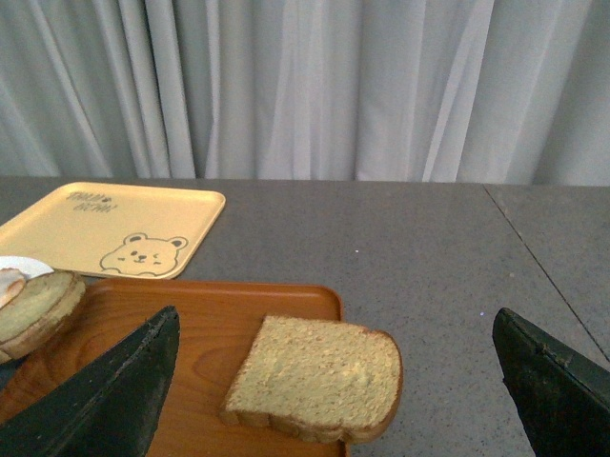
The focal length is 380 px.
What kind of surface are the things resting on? A dark grey tabletop
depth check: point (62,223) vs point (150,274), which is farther point (62,223)
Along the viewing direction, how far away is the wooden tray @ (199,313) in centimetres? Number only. 42.2
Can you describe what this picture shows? A slice of bread lies partly on a brown tray on a dark grey table, with a pale yellow board with a bear face behind it, another bread-like piece near a white plate at the left, and black gripper fingers in the foreground.
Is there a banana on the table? No, there is no banana in view.
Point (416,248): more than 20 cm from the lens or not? Yes
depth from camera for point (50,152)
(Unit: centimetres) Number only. 72.4
